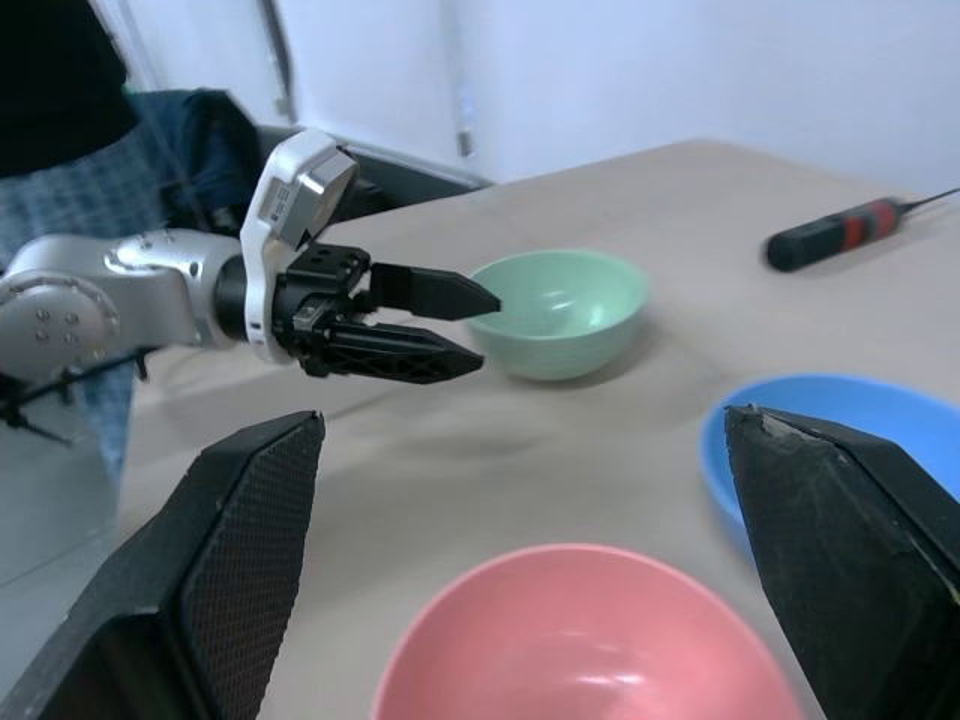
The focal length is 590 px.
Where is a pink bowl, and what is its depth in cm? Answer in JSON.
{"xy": [584, 645], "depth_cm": 24.4}
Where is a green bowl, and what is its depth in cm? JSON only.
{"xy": [561, 309], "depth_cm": 45.9}
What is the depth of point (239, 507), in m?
0.068
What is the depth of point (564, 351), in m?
0.369
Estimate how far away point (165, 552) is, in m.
0.061
